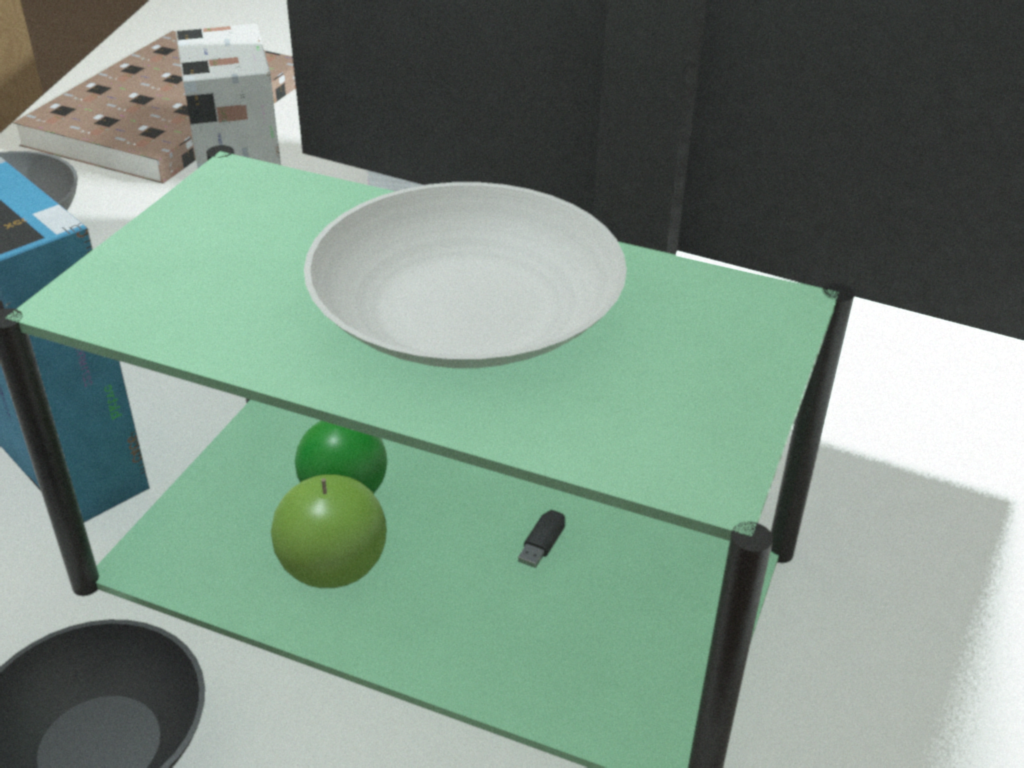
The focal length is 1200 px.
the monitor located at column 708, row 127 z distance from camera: 775 mm
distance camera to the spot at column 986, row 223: 729 mm
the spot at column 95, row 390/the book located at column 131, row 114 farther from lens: the book located at column 131, row 114
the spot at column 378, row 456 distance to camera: 726 mm
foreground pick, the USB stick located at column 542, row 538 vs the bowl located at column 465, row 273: the bowl
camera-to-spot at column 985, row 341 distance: 907 mm
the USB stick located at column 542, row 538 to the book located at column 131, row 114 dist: 655 mm
